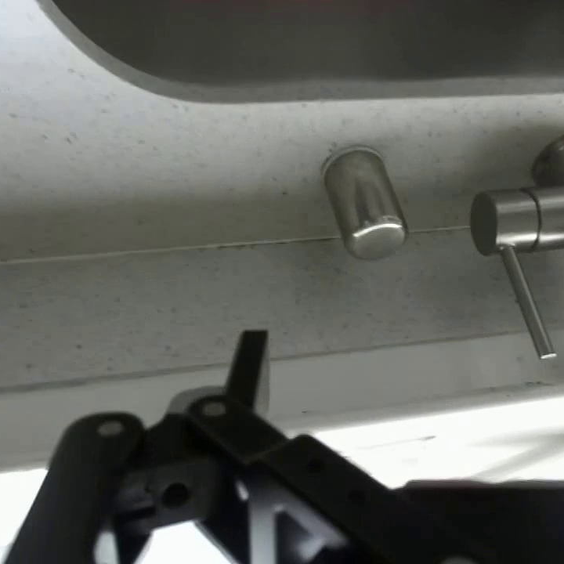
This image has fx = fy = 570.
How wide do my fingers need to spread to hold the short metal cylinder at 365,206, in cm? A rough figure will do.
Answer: 4 cm.
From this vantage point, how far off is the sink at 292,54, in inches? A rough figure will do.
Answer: 15 in.
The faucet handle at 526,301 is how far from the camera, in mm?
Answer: 356 mm.
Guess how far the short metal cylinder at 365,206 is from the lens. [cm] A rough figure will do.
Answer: 36 cm.
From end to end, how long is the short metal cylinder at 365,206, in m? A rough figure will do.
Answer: 0.08 m.
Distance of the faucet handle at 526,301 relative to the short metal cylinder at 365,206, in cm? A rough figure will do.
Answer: 12 cm.
